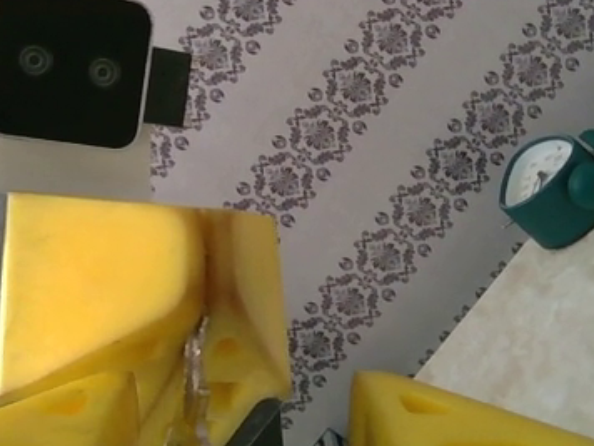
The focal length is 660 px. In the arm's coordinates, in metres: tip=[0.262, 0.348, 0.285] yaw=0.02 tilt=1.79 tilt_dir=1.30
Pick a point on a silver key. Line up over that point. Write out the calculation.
Silver key: at (196, 408)
Going straight down, the gripper lands at: (245, 403)
Offset right in the picture ≈ -0.006 m
Offset up in the picture ≈ 0.003 m
Picture right, in the arm's axes = (cos(yaw), sin(yaw)) = (cos(0.02), sin(0.02)) = (1.000, 0.020)
Picture up, in the arm's axes = (-sin(yaw), cos(yaw)) = (-0.020, 1.000)
Move = offset right × picture right + offset up × picture up = -0.006 × (1.000, 0.020) + 0.003 × (-0.020, 1.000) = (-0.006, 0.003) m
New position = tip + move = (0.262, 0.348) + (-0.006, 0.003) = (0.256, 0.351) m
Distance to move = √((-0.006)² + 0.003²) = 0.007 m
Already lined up (within 0.02 m)? 0.007 < 0.02, so yes
